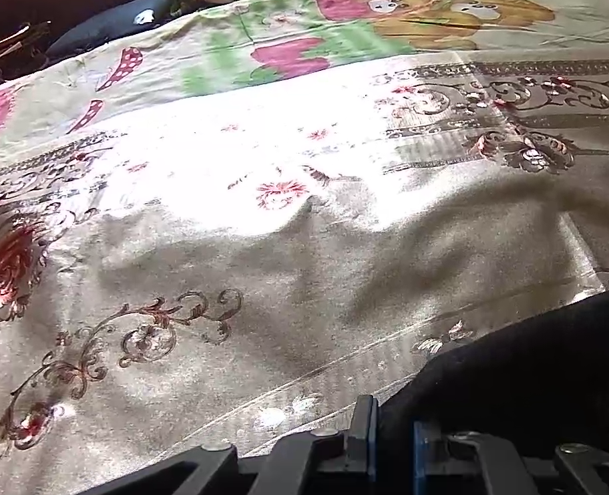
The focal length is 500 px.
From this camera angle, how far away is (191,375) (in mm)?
287

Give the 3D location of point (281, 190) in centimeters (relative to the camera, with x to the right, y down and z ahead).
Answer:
(-1.9, -4.6, 39.5)

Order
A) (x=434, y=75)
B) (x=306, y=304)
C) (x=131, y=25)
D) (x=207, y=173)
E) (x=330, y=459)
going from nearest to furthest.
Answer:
1. (x=330, y=459)
2. (x=306, y=304)
3. (x=207, y=173)
4. (x=434, y=75)
5. (x=131, y=25)

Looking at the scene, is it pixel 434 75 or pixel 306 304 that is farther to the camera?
pixel 434 75

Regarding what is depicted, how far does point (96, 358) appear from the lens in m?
0.30

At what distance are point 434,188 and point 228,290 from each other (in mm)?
169

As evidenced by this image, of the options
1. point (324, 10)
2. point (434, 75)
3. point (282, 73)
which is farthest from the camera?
point (324, 10)

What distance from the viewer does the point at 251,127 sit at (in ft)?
1.58

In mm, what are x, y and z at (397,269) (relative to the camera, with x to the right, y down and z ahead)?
(60, 14, 318)

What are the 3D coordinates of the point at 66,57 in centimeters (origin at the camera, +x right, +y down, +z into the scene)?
(-76.6, -59.8, 134.9)

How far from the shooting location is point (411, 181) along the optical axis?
1.230 ft

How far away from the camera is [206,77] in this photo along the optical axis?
609mm

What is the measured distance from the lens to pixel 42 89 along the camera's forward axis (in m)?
0.74

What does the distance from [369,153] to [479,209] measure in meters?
0.11

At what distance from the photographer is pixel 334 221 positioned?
1.169 ft

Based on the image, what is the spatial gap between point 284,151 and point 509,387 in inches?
13.50

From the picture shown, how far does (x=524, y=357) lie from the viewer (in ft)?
0.42

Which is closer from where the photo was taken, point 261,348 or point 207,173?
point 261,348

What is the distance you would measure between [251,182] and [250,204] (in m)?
0.03

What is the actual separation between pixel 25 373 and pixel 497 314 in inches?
12.43

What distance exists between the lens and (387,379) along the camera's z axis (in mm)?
267

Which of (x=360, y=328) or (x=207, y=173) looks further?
(x=207, y=173)

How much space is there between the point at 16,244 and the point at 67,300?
0.12m
